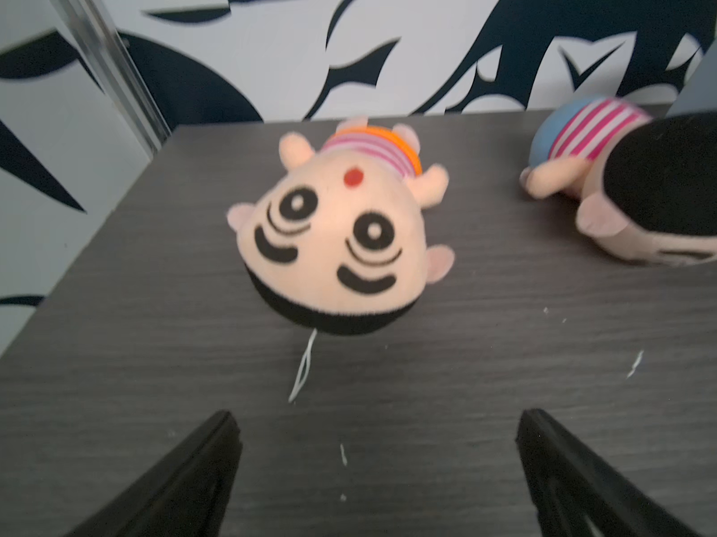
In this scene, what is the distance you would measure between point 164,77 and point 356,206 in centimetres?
40.6

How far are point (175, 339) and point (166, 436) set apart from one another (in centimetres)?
6.1

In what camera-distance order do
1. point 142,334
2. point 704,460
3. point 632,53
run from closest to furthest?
point 704,460, point 142,334, point 632,53

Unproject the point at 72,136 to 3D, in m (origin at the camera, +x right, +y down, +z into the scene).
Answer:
(-0.324, -0.141, 0.353)

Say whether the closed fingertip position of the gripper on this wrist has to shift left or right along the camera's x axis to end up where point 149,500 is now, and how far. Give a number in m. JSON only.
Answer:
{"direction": "left", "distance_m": 0.049}

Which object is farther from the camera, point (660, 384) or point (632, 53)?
point (632, 53)

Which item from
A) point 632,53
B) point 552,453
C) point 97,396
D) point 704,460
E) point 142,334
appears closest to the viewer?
point 552,453

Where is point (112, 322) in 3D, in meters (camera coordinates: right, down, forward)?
(-0.182, 0.037, 0.233)

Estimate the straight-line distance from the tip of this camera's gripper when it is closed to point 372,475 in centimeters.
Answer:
8.3

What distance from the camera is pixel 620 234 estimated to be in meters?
0.193

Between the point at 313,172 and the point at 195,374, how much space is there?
144 mm

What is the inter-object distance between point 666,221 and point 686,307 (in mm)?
81

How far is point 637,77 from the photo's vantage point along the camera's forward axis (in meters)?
0.393

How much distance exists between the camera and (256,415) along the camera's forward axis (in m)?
0.183

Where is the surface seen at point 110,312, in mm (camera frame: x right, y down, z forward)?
(-189, 31, 239)

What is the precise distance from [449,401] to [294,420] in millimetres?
92

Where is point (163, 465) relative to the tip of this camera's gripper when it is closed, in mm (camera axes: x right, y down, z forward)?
(-50, -5, -23)

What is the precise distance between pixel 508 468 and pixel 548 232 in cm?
18.4

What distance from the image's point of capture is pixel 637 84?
15.70 inches

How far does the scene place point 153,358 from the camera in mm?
212

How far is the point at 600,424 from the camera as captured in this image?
0.541 ft

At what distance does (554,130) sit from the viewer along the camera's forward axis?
27.3 cm

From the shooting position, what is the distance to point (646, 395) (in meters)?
0.172

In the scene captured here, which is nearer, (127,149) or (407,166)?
(407,166)

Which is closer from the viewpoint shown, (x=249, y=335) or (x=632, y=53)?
(x=249, y=335)

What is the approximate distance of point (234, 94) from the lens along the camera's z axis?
415 mm

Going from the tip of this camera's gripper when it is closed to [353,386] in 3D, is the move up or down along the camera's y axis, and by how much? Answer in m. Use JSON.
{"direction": "down", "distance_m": 0.021}
